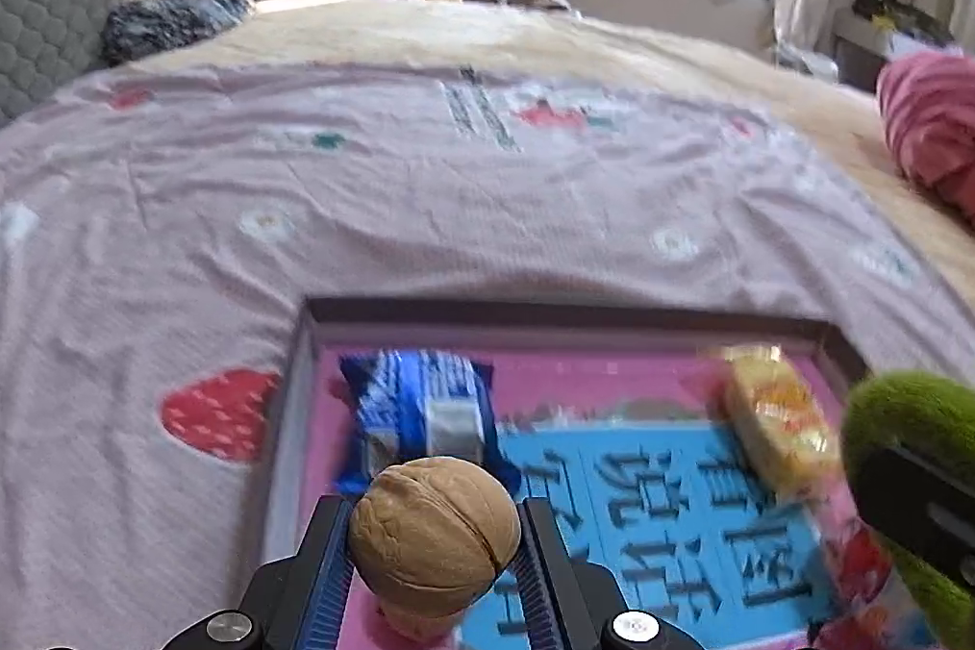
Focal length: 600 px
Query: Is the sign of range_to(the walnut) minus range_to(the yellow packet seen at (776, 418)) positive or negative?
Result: negative
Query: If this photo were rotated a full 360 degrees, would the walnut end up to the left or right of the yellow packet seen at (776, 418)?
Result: left
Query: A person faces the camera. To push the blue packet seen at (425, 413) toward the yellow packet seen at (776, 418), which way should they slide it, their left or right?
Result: left
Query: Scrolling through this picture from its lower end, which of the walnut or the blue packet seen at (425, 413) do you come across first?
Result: the walnut
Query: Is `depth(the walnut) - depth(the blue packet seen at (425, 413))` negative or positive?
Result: negative
